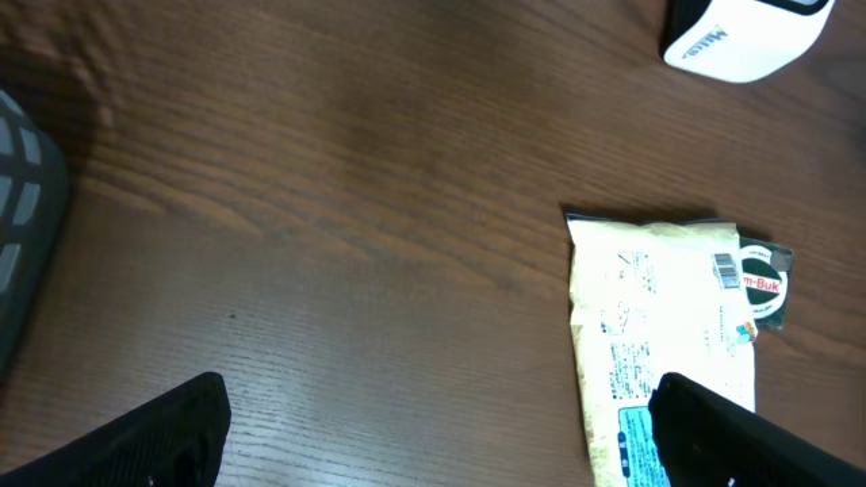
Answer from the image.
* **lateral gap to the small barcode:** right: 19.8 cm
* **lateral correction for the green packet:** right
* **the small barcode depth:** 29.8 cm
